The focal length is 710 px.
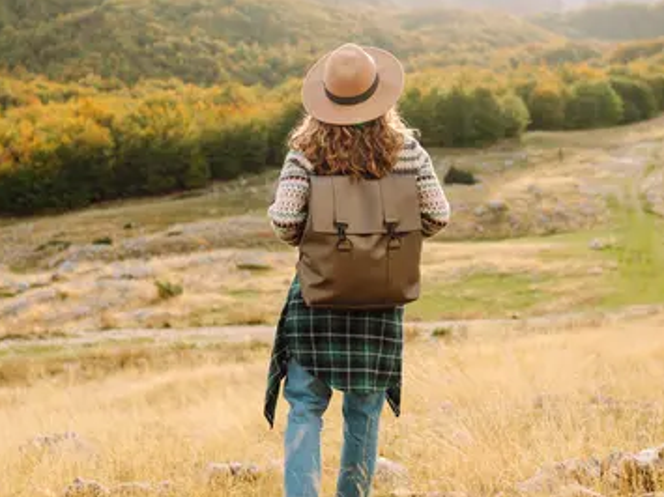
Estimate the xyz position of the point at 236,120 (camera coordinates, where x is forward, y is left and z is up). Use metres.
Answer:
(71.67, 9.68, 12.99)

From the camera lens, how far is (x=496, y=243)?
4062 cm

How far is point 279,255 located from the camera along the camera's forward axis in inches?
1591

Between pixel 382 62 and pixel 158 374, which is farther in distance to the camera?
pixel 158 374

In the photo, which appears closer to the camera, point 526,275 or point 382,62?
point 382,62

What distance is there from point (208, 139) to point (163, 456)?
216 feet

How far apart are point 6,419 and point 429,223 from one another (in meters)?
8.67

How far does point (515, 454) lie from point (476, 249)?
113 feet

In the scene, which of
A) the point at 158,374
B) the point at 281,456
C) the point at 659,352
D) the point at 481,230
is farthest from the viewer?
the point at 481,230

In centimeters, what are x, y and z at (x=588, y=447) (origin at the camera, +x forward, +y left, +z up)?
(493, -174, -136)

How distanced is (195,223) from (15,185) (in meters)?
25.4

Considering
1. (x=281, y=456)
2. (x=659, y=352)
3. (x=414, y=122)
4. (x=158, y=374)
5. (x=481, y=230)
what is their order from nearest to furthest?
(x=281, y=456) → (x=659, y=352) → (x=158, y=374) → (x=481, y=230) → (x=414, y=122)

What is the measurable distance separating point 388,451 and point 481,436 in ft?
3.30

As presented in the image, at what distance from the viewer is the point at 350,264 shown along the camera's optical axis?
3400 millimetres

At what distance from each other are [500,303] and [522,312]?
62.3 inches

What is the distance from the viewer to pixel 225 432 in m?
7.59

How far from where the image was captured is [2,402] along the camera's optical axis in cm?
1414

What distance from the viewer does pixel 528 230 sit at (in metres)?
44.4

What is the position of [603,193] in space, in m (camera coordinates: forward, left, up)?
(49.25, -18.53, 3.79)

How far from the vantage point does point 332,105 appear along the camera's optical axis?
3639 mm

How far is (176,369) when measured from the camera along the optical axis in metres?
18.5

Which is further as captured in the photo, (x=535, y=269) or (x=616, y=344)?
(x=535, y=269)

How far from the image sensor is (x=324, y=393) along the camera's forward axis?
3.77m
